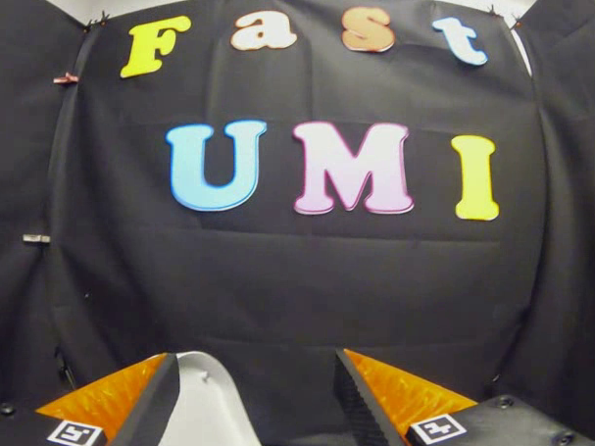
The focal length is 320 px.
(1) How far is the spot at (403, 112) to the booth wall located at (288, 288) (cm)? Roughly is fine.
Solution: Approximately 73 cm.
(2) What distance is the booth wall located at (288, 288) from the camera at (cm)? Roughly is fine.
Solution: Somewhere near 89 cm.
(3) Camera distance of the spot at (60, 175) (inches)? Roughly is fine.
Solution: 36 in, roughly.
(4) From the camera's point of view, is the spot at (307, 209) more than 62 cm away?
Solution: Yep
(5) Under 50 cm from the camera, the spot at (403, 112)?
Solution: Nope
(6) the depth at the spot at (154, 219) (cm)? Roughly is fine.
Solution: Looks like 90 cm.
